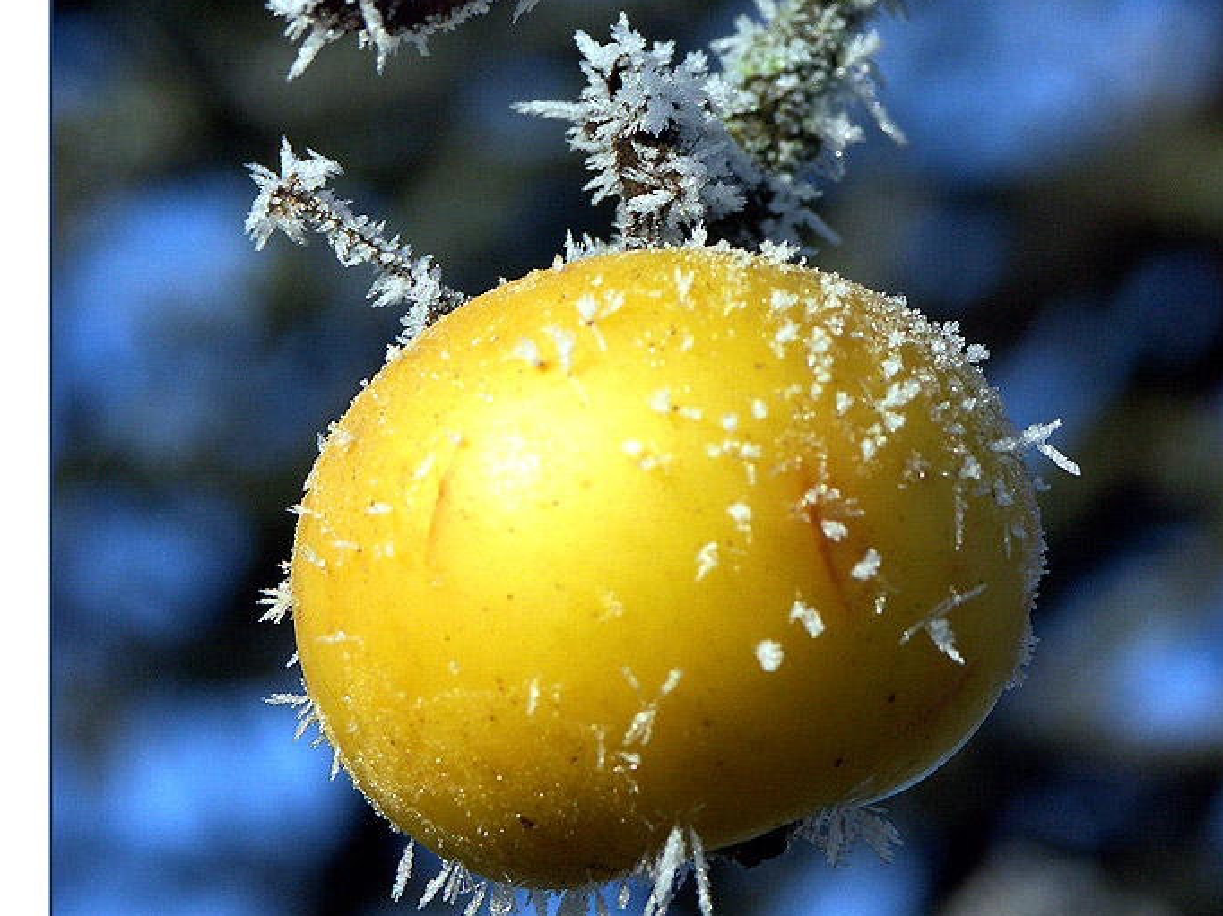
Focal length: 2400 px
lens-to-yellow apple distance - 6.7 inches
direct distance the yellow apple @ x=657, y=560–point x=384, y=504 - 0.9 inches
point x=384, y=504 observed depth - 7.0 inches
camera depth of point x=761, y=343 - 7.0 inches
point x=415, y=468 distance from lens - 7.0 inches
